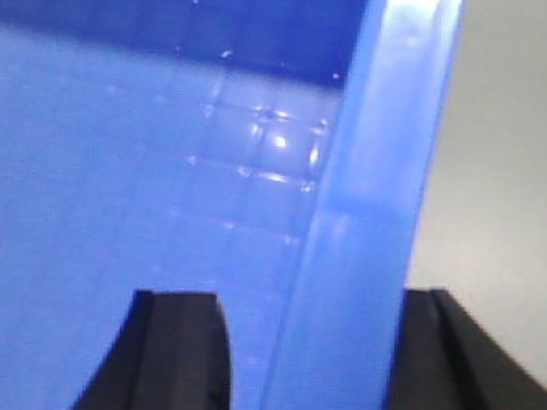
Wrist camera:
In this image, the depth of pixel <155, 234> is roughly 27.5 cm.
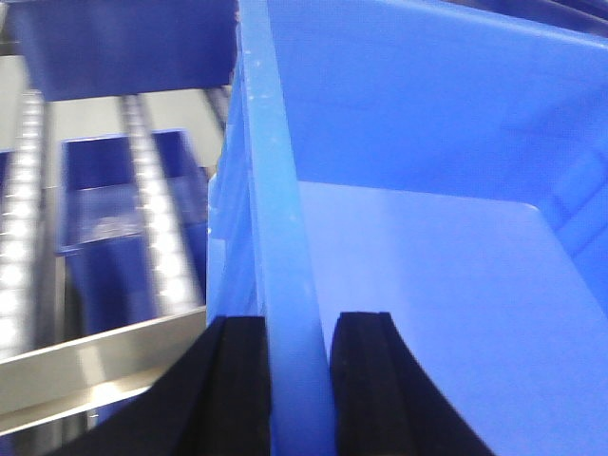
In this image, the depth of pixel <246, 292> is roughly 18.8 cm.
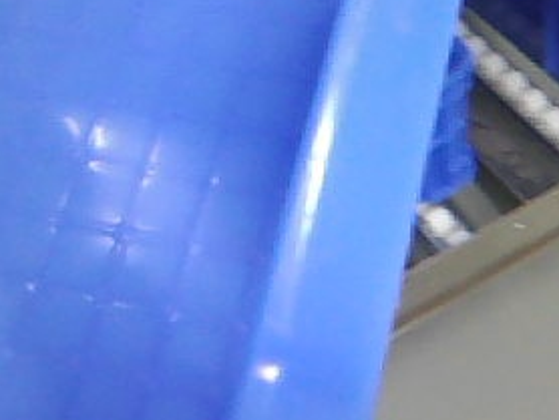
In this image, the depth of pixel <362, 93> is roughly 12.3 cm.
